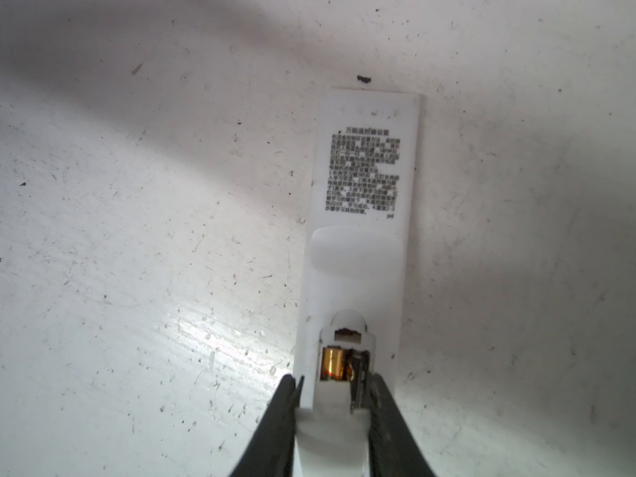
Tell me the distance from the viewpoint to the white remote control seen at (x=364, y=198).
121 millimetres
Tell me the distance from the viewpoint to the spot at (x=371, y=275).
120 millimetres
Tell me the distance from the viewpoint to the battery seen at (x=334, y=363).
116 millimetres
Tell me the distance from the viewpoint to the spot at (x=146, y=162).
151 millimetres
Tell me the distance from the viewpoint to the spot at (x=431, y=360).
134 millimetres
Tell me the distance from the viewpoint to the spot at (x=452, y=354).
133 millimetres
